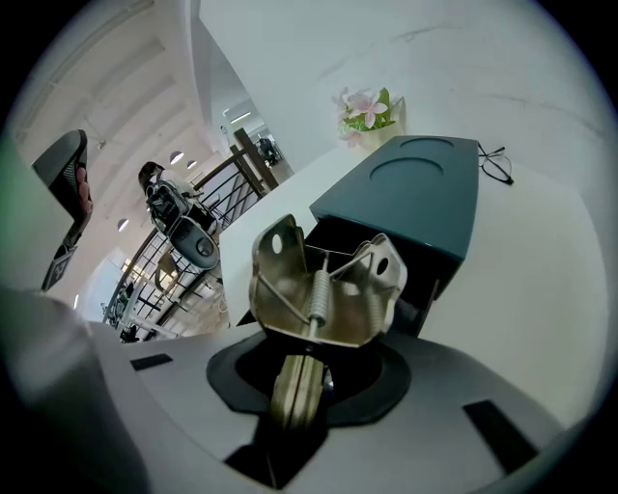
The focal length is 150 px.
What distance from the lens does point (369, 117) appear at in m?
0.227

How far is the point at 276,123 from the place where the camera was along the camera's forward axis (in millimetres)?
752

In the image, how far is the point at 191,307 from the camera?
1.769m

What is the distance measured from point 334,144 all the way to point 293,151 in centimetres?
42.2

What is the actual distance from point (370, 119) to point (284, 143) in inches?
33.10

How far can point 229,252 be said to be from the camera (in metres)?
0.386

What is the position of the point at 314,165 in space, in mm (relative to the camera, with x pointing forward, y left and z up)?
(524, -13, 312)

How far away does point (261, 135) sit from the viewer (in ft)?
14.993

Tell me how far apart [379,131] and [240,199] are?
238.8 centimetres

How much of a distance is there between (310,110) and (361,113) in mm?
435

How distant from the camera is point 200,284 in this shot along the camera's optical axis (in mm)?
2014

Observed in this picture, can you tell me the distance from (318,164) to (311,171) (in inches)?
1.86

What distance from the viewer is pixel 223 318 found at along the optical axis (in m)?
1.376

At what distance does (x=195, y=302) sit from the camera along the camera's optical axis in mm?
1798

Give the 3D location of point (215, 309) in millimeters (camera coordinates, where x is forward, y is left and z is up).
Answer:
(1524, 1171, -784)

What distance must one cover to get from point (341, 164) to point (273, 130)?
0.769m

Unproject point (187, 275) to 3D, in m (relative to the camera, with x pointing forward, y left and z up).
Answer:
(2.031, 2.107, -0.512)

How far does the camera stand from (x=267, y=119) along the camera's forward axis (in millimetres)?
777
